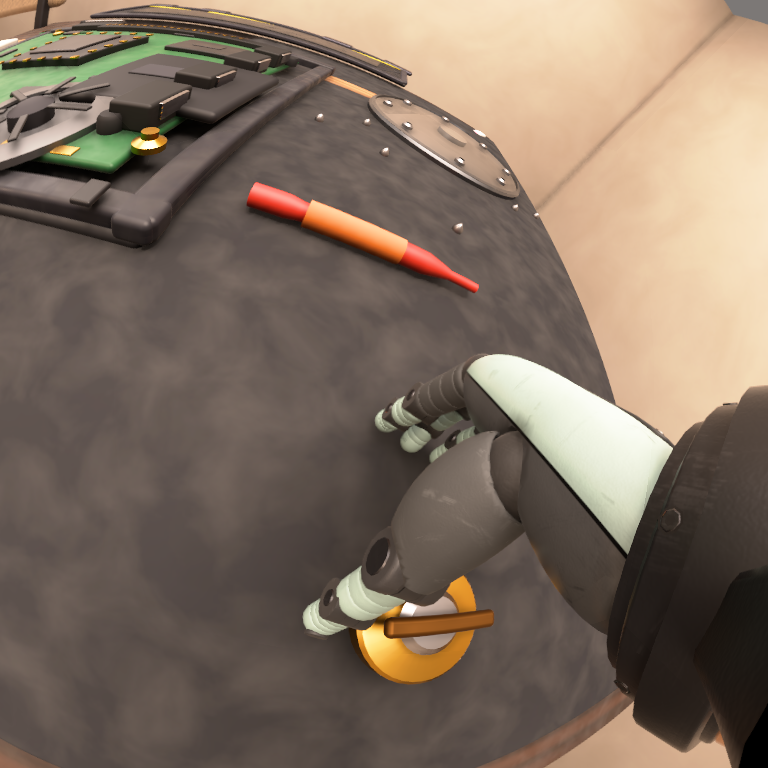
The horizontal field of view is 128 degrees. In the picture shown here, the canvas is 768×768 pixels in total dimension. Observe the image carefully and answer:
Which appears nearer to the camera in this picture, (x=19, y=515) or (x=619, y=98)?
(x=19, y=515)

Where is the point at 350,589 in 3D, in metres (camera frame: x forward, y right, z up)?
(0.098, -0.011, -0.067)

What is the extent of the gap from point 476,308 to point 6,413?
0.381 m

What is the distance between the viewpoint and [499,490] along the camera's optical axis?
71 mm

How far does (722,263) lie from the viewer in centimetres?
73.2

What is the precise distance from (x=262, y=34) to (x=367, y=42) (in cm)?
76.4

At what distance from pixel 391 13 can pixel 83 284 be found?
1798mm

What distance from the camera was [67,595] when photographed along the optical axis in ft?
0.287

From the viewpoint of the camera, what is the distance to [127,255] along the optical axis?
17.7 cm

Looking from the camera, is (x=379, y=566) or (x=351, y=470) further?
(x=351, y=470)

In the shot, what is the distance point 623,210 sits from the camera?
3.898 ft

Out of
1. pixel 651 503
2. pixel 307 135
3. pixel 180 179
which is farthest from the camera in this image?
pixel 307 135

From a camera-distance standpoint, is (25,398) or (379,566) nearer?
(379,566)

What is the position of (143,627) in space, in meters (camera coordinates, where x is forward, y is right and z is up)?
(0.101, -0.109, -0.111)

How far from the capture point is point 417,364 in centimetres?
25.4

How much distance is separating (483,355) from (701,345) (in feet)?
4.046

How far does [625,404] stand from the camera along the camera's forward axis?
1.056 m

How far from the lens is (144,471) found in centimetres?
13.6

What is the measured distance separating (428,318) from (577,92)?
191.9 cm

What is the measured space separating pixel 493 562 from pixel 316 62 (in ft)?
3.051

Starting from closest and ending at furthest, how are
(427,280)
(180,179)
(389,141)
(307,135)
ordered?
1. (180,179)
2. (427,280)
3. (307,135)
4. (389,141)

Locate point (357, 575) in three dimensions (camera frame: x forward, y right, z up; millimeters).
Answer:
(99, -9, -62)

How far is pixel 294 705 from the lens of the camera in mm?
112
